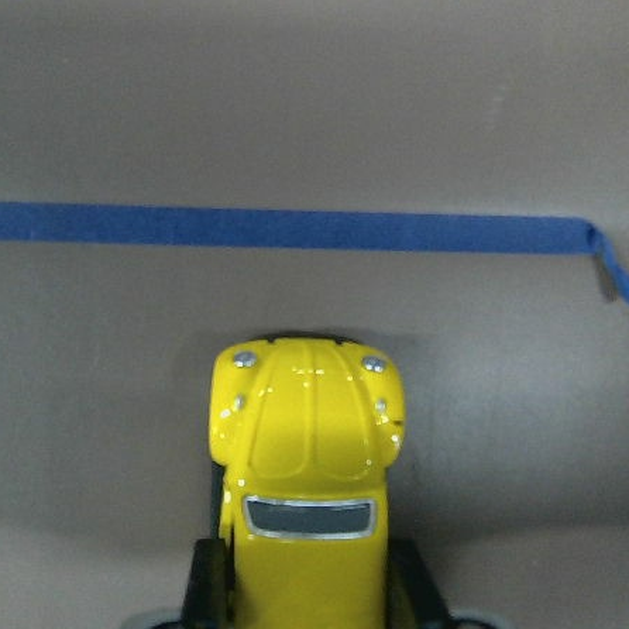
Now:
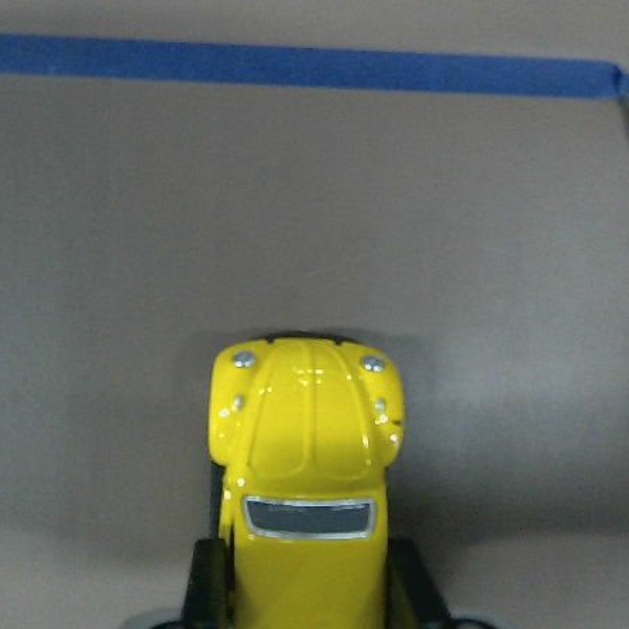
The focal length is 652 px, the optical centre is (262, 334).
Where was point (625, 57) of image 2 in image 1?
[598, 214]
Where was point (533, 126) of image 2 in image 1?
[508, 283]
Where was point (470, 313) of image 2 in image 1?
[446, 466]
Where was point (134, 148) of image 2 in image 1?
[112, 309]
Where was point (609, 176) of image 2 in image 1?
[583, 331]
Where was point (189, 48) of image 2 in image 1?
[166, 210]
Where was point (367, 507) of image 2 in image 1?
moved
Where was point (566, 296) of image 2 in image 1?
[541, 448]
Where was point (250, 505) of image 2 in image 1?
moved
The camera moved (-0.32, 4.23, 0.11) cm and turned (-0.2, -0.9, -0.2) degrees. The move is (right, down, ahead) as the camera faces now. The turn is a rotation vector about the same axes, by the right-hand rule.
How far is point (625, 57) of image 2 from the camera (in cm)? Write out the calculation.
Same point in image 1: (598, 214)
Lens distortion: small
Without the rotation = (598, 214) rotated by (0.2, 0.9, 0.2) degrees = (612, 212)
Parallax in y = 212 - 57 = 155 px
Pixels from centre = 212 - 334 = -122 px
Depth = (focal length * move down - pixels from centre * move ahead) / parallax = (652 * 4.23 - (-122) * 0.11) / 155 = (2757.96 - (-13.42)) / 155 = 2771.38 / 155 = 17.9 cm
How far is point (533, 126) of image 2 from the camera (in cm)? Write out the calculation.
Same point in image 1: (508, 283)
Lens distortion: small
Without the rotation = (508, 283) rotated by (0.2, 0.9, 0.2) degrees = (520, 281)
Parallax in y = 281 - 126 = 155 px
Pixels from centre = 281 - 334 = -53 px
Depth = (focal length * move down - pixels from centre * move ahead) / parallax = (652 * 4.23 - (-53) * 0.11) / 155 = (2757.96 - (-5.83)) / 155 = 2763.79 / 155 = 17.8 cm
